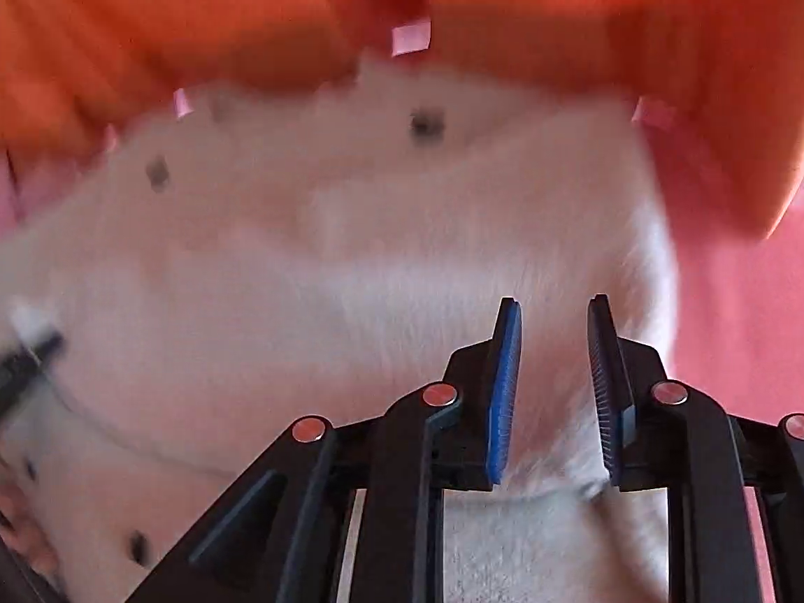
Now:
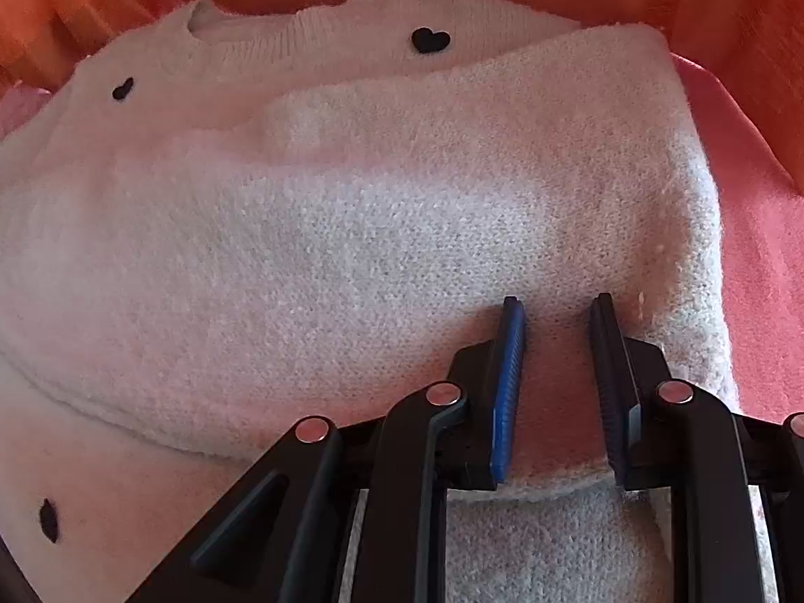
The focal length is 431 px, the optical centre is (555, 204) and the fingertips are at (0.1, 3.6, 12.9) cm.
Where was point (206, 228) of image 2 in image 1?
[265, 313]
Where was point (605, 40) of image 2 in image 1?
[576, 123]
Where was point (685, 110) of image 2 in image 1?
[647, 177]
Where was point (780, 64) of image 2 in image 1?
[733, 118]
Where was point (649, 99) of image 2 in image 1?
[616, 173]
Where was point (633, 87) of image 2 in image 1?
[602, 164]
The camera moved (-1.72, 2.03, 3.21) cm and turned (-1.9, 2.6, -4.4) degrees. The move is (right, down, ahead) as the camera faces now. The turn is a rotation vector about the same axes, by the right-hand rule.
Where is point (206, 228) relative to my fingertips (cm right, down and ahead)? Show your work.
Match in image 1: (265, 313)
Lens distortion: too large to triangulate
Estimated depth ≈ 10.9 cm
Right of the camera ≈ -11.7 cm
Down from the camera ≈ 0.8 cm
From the fingertips = (right, down, depth) − fingertips = (-11.7, 0.8, 10.9) − (0.1, 3.6, 12.9) = (-11.8, -2.8, -2.0) cm
Is that point where the fingertips would close? no
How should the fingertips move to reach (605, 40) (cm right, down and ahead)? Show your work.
Match in image 1: (576, 123)
Lens distortion: too large to triangulate
Estimated depth ≈ 17.4 cm
Right of the camera ≈ 2.1 cm
Down from the camera ≈ -7.0 cm
From the fingertips = (right, down, depth) − fingertips = (2.1, -7.0, 17.4) − (0.1, 3.6, 12.9) = (2.0, -10.6, 4.5) cm
Is that point where the fingertips would close? no
